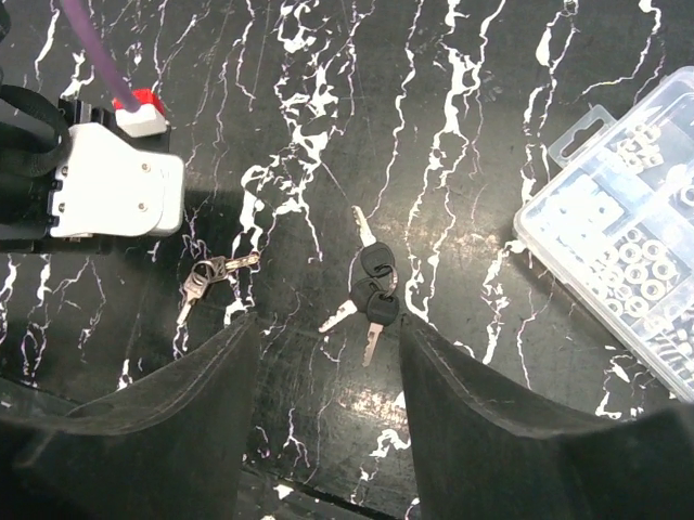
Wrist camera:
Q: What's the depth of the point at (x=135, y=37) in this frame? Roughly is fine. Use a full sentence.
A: The point at (x=135, y=37) has a depth from the camera of 39cm.
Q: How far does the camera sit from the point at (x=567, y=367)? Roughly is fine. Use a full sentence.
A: The point at (x=567, y=367) sits 31cm from the camera.
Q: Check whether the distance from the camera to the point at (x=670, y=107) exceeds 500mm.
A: no
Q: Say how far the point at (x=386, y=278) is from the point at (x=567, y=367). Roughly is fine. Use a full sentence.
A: In the real scene, the point at (x=386, y=278) and the point at (x=567, y=367) are separated by 13cm, point to point.
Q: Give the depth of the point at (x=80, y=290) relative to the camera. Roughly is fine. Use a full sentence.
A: The estimated depth of the point at (x=80, y=290) from the camera is 37cm.
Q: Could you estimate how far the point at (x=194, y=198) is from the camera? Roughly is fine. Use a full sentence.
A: The point at (x=194, y=198) lies at roughly 36cm from the camera.
